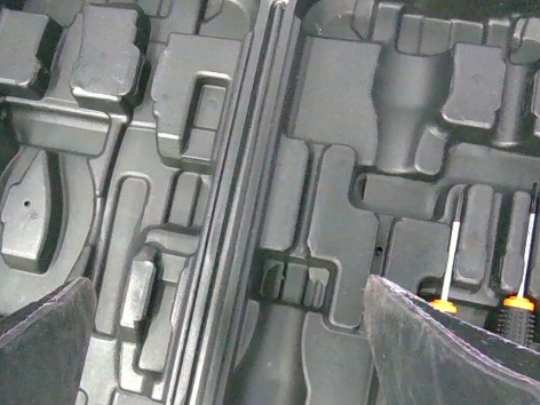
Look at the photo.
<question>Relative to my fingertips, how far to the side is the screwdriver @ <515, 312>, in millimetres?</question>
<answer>115 mm right</answer>
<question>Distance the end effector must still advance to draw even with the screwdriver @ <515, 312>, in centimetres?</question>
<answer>1.9 cm</answer>
